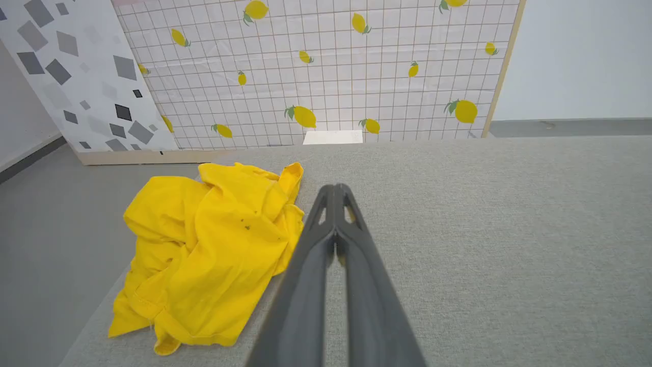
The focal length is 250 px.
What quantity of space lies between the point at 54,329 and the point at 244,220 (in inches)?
32.31

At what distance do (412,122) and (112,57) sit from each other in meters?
1.11

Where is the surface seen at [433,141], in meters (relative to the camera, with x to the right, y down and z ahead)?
(0.195, -0.057, 0.444)

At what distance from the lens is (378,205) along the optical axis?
310 mm

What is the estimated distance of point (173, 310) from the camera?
174mm

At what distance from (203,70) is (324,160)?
71.5 centimetres

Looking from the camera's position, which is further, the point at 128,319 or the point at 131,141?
the point at 131,141

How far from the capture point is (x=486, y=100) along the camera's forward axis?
868mm

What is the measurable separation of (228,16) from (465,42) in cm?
74.9

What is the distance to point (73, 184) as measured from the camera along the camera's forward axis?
1.10m

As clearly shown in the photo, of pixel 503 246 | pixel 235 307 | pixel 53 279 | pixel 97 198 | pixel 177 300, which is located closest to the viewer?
pixel 177 300

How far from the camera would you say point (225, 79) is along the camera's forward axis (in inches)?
34.99

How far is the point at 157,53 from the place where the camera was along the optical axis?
0.85 metres

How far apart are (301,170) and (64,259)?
95.8cm

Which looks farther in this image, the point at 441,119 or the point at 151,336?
the point at 441,119

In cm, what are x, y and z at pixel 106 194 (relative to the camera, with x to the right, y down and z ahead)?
(-92.1, 8.8, 102.0)

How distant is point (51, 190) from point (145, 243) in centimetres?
140.6

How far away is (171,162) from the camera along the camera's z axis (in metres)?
1.13

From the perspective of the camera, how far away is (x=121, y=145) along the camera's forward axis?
108.8cm

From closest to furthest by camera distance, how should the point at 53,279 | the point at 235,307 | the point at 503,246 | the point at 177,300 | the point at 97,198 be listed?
the point at 177,300 → the point at 235,307 → the point at 503,246 → the point at 53,279 → the point at 97,198

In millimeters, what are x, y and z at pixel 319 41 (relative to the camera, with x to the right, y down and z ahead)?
(-16, -428, 796)

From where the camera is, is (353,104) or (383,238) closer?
(383,238)

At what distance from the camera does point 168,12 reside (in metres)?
0.77
